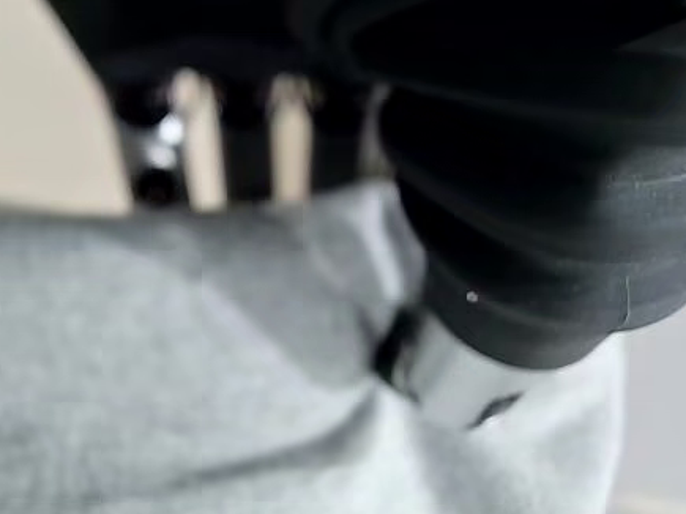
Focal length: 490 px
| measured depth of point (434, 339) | 9cm |
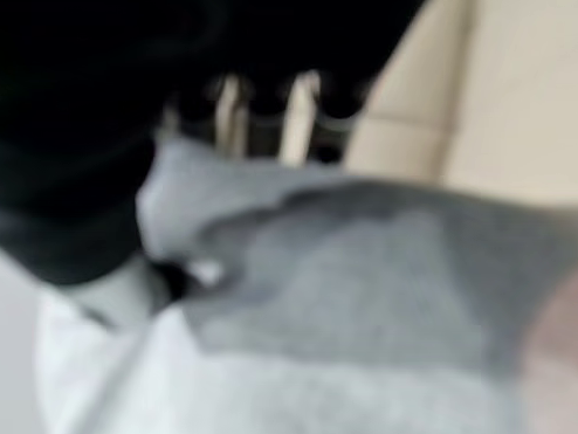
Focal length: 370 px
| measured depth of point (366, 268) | 10cm |
